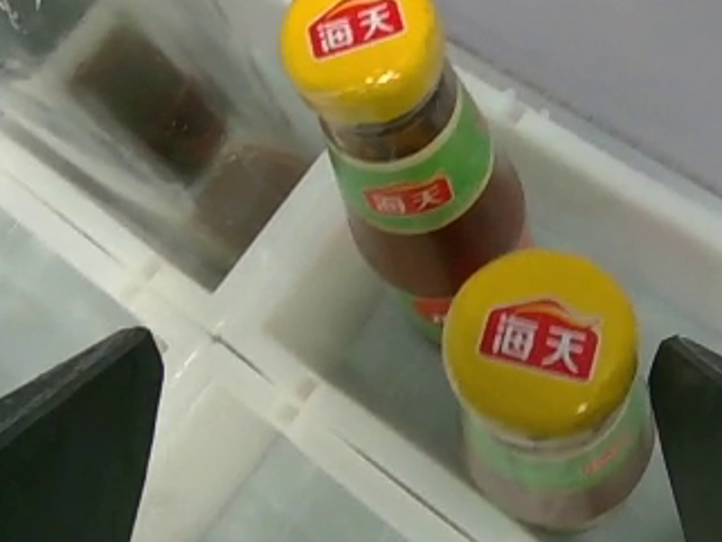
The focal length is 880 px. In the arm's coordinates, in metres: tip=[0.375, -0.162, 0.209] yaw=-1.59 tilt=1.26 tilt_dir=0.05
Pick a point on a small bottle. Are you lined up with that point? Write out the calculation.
Small bottle: at (540, 336)
Spot straight below the gripper: (521, 485)
Error right in the picture ≈ 0.024 m
Error up in the picture ≈ 0.002 m
Picture right, in the arm's axes = (cos(yaw), sin(yaw)) = (cos(-1.59), sin(-1.59)) = (-0.019, -1.000)
Picture up, in the arm's axes = (-sin(yaw), cos(yaw)) = (1.000, -0.019)
Move = error right × picture right + error up × picture up = 0.024 × (-0.019, -1.000) + 0.002 × (1.000, -0.019) = (0.002, -0.024) m
Target = tip + move = (0.375, -0.162) + (0.002, -0.024) = (0.377, -0.186) m
Distance to move = √(0.002² + (-0.024)²) = 0.024 m
Lined up (within 0.02 m)? 0.024 ≥ 0.02, so no
